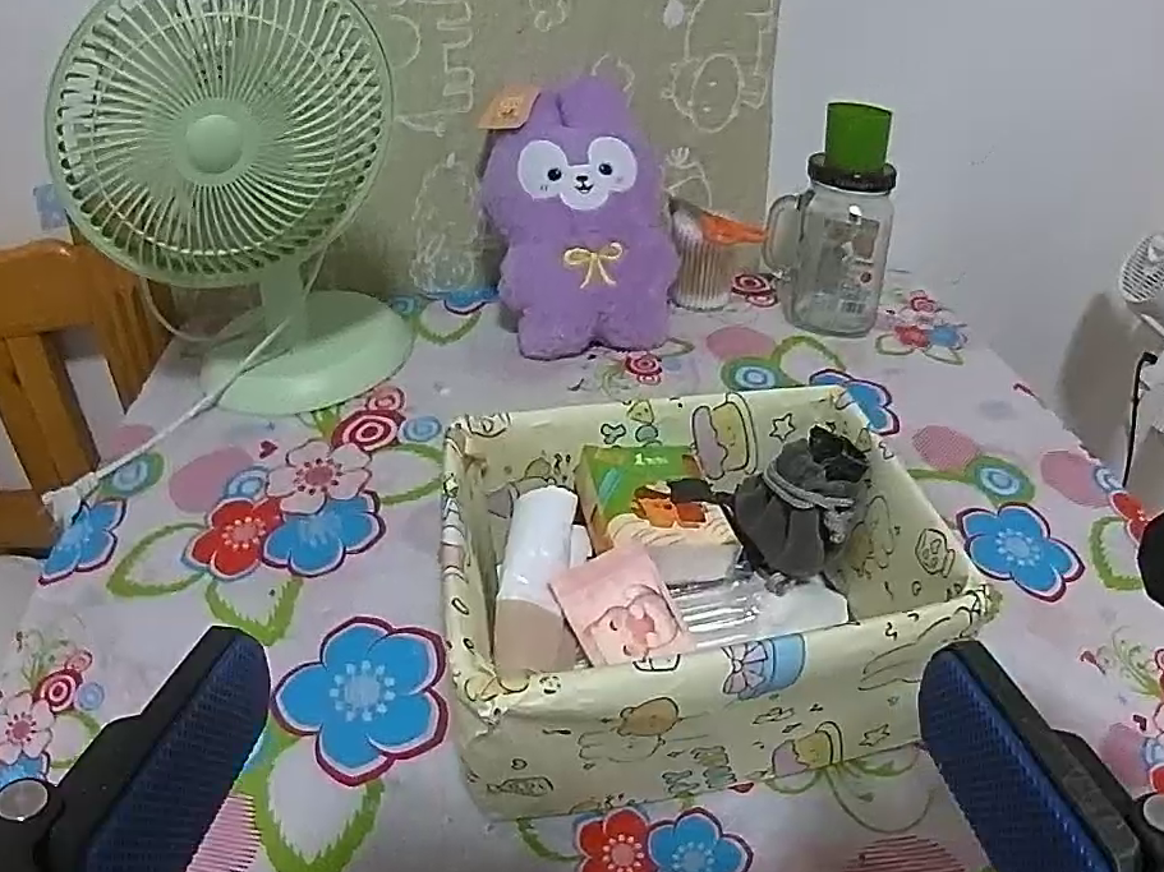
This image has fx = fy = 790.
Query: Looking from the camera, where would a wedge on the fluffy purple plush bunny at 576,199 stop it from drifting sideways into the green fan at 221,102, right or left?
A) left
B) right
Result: A)
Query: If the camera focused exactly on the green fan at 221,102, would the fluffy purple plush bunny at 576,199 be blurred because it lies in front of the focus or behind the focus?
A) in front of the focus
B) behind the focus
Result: B)
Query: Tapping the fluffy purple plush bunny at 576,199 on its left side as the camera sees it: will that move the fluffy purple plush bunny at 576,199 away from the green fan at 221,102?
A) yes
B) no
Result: A)
